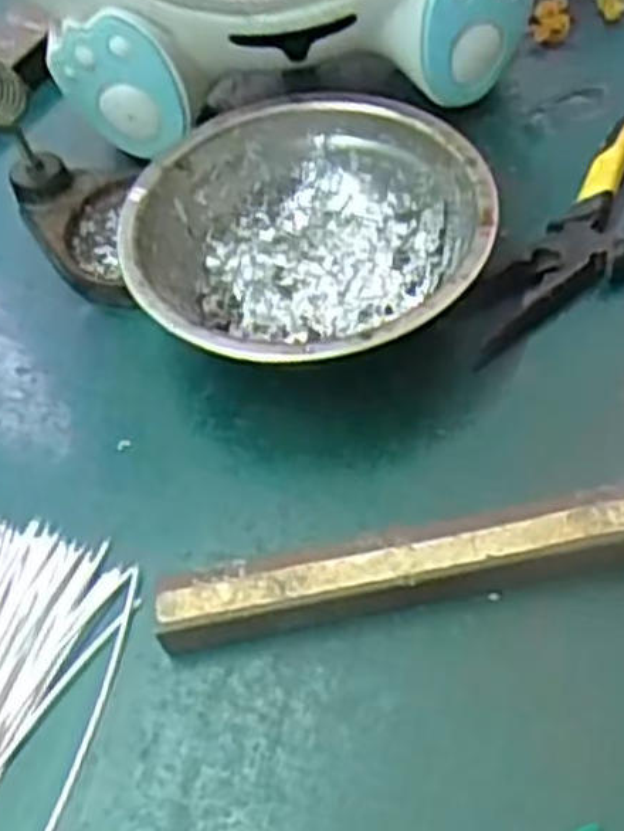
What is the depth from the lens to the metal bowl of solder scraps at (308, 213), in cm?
35.5
